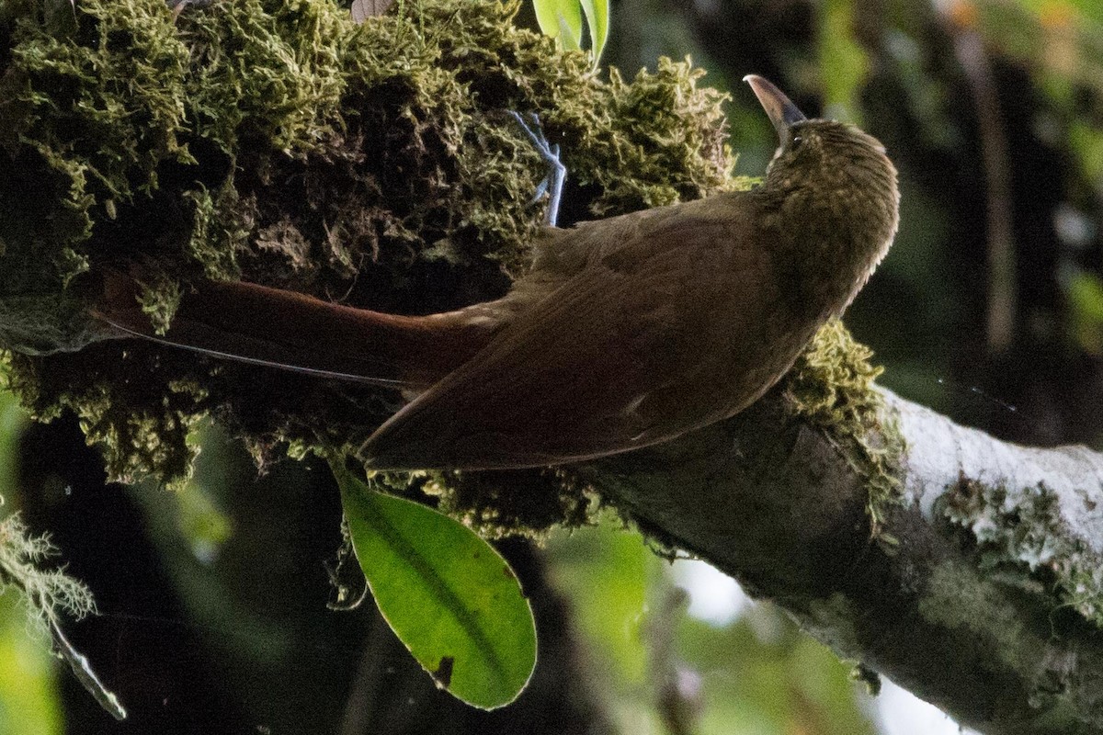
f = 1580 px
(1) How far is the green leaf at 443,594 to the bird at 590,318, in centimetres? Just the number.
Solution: 8.4
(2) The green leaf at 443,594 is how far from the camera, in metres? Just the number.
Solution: 0.422
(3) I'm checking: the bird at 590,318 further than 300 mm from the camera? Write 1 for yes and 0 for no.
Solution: 1
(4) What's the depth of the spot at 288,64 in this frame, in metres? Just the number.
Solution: 0.373
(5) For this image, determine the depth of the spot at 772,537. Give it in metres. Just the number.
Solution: 0.432
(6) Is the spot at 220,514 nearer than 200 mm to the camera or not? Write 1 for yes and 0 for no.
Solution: 0
